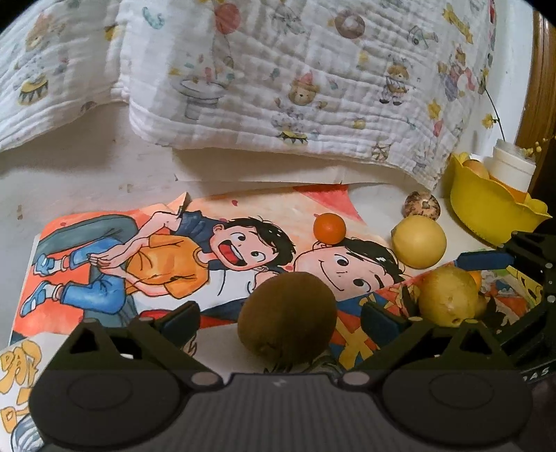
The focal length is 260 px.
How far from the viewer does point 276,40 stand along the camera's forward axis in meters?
0.16

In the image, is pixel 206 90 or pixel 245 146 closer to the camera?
pixel 206 90

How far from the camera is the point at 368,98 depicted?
0.782 ft

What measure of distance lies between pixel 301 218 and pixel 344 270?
0.277ft

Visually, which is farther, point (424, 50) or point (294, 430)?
point (424, 50)

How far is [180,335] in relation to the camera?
10.5cm

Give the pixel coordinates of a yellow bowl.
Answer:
(486, 211)

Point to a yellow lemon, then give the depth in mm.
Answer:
(419,241), 227 mm

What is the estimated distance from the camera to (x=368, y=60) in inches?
8.21

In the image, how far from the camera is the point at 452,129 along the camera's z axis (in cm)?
29.6

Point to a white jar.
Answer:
(513, 167)

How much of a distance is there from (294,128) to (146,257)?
0.18 metres

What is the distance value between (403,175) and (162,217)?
1.093 ft

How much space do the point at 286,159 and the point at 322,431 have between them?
0.25m

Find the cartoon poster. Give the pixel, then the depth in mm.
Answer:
(138,250), 203 mm

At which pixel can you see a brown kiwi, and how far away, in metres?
(286, 316), 0.124 metres

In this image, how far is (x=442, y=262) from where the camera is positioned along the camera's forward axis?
26.7 cm

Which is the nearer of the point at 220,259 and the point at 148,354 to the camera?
the point at 148,354

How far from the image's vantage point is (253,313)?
5.04 inches

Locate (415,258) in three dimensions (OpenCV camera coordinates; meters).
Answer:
(0.134, 0.018, 0.232)

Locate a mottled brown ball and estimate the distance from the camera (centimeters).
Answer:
(421,205), 30.9 centimeters

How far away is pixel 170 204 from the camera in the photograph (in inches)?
10.04

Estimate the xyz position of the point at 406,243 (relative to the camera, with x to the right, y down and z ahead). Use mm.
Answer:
(123, 2, 232)
